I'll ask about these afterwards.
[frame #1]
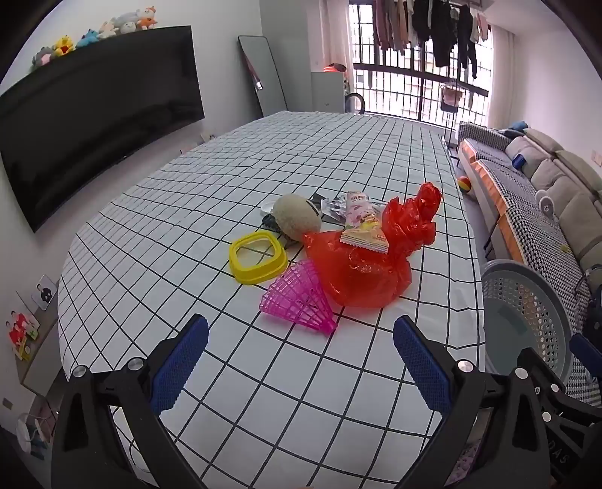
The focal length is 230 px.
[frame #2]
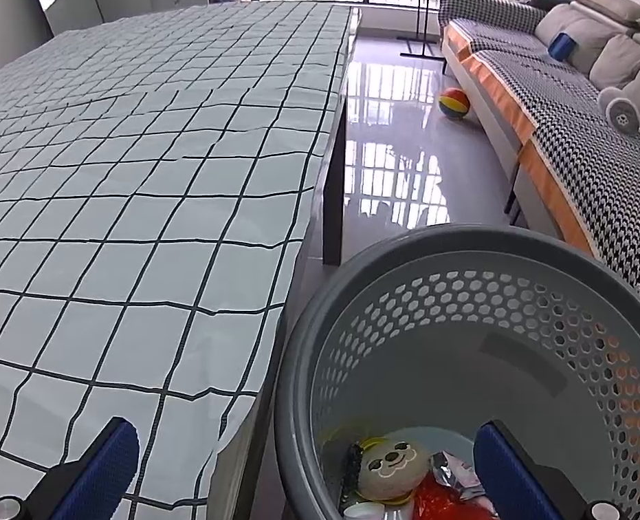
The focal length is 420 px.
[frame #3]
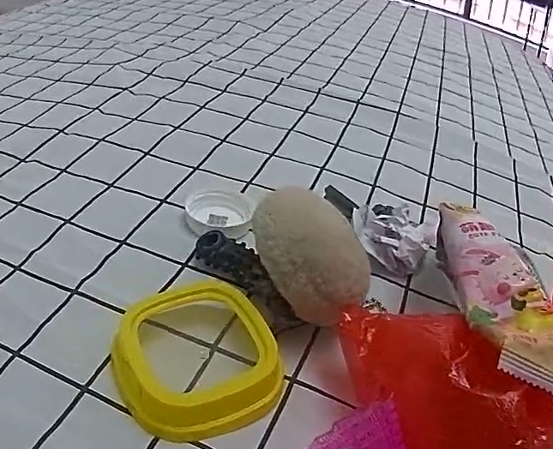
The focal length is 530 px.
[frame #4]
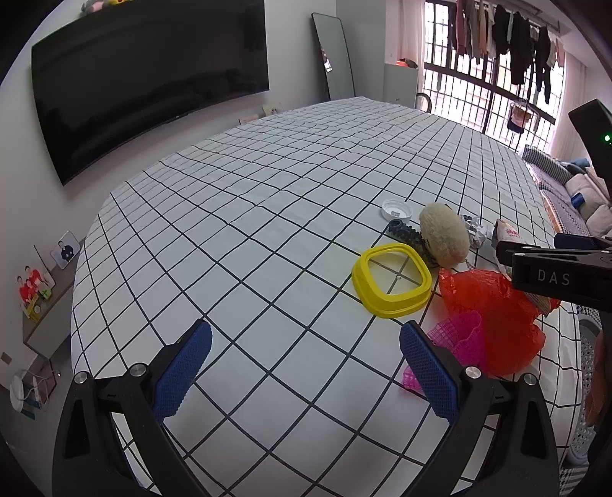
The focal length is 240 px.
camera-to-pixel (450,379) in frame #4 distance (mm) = 62
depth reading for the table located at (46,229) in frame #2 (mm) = 249
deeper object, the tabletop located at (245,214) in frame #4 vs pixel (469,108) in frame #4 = pixel (469,108) in frame #4
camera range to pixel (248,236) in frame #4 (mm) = 259
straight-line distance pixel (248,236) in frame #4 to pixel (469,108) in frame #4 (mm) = 4118
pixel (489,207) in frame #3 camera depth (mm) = 388
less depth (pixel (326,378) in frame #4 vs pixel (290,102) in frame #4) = pixel (326,378) in frame #4
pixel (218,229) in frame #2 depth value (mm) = 240
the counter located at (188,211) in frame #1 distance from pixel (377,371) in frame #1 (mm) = 399
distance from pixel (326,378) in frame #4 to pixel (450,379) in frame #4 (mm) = 109
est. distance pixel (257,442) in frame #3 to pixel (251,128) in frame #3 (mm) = 278
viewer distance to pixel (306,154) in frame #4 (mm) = 412
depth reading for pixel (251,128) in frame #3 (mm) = 425
